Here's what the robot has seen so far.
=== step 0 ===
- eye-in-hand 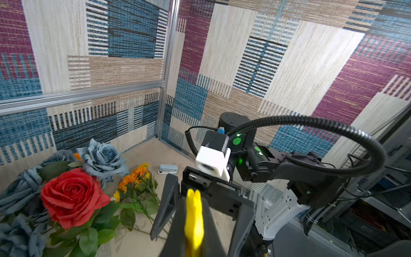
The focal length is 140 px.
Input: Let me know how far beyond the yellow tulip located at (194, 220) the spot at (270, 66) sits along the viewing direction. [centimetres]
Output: Estimated 54.8cm.
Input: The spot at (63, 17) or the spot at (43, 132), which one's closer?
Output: The spot at (63, 17), I think.
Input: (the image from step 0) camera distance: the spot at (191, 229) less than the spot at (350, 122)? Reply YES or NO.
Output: YES
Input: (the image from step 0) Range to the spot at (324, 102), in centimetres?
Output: 57.4cm from the camera.
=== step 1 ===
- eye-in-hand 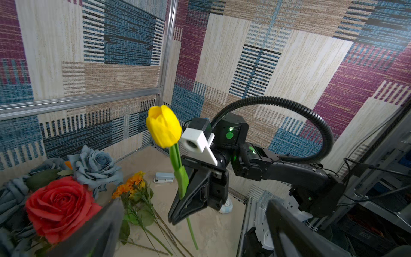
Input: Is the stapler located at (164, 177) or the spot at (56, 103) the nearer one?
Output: Closer: the spot at (56, 103)
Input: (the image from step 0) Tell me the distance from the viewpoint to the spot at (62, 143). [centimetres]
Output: Roughly 56.1cm from the viewpoint.
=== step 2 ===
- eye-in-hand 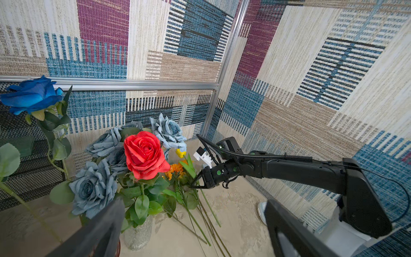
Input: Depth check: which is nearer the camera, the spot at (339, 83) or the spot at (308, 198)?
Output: I'd say the spot at (339, 83).
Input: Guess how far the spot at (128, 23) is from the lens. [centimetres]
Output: Maybe 47.2cm.
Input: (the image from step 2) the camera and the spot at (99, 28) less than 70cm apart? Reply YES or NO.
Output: YES
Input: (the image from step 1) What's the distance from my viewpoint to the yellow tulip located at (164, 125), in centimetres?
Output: About 14.5cm from the camera.
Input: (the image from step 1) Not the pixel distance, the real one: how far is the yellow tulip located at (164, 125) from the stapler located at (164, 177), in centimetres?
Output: The distance is about 69.2cm.
